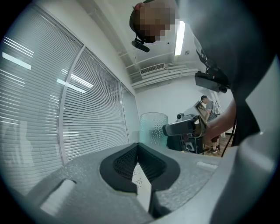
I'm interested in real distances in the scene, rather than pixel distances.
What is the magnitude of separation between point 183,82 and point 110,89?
2.946 meters

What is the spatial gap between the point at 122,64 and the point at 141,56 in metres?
0.725

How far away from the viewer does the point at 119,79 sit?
5.195 feet

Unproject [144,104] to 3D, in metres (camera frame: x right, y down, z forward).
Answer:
(0.252, -0.248, 2.707)

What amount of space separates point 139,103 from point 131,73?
128.7 centimetres

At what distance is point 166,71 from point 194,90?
1511mm

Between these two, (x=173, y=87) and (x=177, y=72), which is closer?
(x=177, y=72)

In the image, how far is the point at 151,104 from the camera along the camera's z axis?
2634mm

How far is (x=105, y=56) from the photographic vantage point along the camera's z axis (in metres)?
1.054

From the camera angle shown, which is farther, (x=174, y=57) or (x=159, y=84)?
(x=159, y=84)

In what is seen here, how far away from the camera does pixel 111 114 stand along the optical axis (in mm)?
994

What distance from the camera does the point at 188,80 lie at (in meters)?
2.374

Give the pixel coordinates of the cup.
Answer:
[153,126]

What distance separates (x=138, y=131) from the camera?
2.044 metres

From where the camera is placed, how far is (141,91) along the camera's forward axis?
2.885 meters

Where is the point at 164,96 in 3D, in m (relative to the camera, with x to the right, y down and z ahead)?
(1.075, -0.605, 2.569)

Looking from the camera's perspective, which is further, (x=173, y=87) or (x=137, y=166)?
(x=173, y=87)

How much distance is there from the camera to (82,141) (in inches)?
18.08
